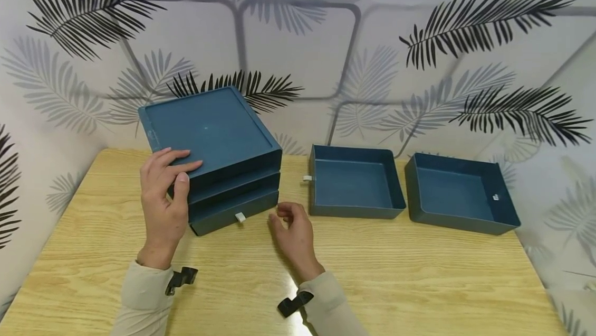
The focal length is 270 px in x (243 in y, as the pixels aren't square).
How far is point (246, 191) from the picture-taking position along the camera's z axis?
529 millimetres

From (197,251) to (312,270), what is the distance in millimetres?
238

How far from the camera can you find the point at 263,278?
1.706 feet

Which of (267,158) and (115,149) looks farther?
(115,149)

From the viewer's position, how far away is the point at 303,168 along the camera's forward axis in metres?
0.698

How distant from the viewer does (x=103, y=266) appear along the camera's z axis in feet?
1.667

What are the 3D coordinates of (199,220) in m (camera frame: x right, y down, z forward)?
(-0.193, 0.114, 0.521)

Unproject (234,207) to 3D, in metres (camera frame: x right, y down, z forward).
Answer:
(-0.128, 0.089, 0.545)

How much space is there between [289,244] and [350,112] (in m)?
0.339

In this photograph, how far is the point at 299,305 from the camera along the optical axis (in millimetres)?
461

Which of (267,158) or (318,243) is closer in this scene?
(267,158)

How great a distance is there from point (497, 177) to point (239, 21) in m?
0.662

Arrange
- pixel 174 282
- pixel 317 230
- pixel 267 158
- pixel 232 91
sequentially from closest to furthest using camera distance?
pixel 174 282
pixel 267 158
pixel 232 91
pixel 317 230

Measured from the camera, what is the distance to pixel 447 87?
1.819ft

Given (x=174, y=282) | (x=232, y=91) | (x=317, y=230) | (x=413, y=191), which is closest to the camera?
(x=174, y=282)

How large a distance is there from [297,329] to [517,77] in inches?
25.72

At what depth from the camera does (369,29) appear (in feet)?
1.511

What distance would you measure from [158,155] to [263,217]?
277mm

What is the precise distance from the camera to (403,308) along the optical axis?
510 mm

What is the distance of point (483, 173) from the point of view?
70.4 centimetres

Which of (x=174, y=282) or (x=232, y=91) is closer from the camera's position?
(x=174, y=282)

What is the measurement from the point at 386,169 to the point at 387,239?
20.3 cm

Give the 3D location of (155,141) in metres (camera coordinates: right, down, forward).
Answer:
(-0.228, -0.048, 0.430)
